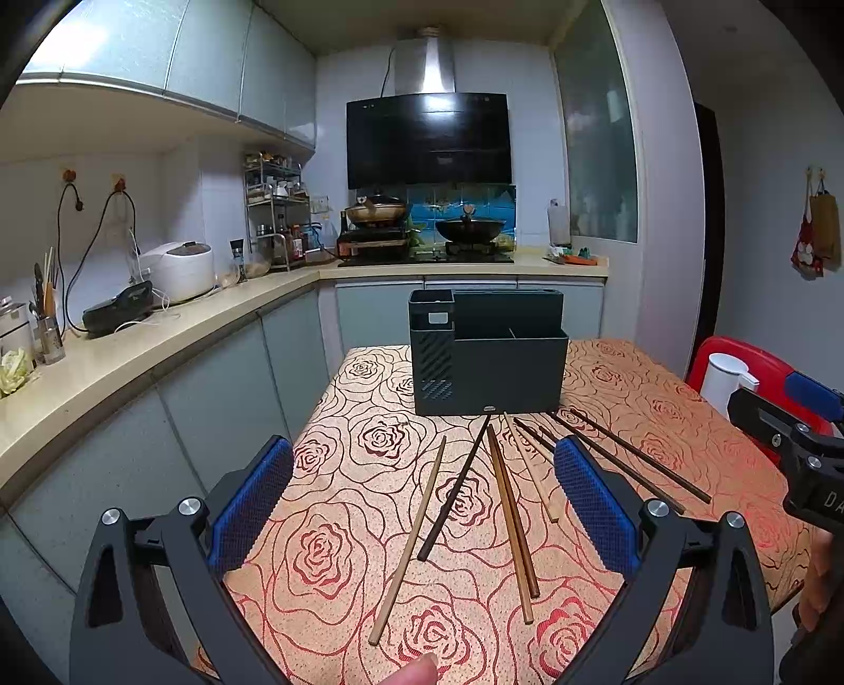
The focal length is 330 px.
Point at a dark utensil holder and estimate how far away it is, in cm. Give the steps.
Pixel: (485, 350)
Edge pixels: (411, 352), (566, 352)
Size in pixels = 566 - 411 = 155 px
Actual size ≈ 20.6 cm
Distance = focal length × actual size / size in pixels = 330 × 20.6 / 155 = 43.9 cm
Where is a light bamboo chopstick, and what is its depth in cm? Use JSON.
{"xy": [391, 595], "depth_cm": 19.8}
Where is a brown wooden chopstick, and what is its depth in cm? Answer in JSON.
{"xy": [490, 433], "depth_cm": 39.8}
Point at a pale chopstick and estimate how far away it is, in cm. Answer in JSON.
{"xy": [528, 462], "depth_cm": 34.0}
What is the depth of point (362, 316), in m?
1.329
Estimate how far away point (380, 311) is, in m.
1.314
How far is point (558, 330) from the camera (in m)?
0.434
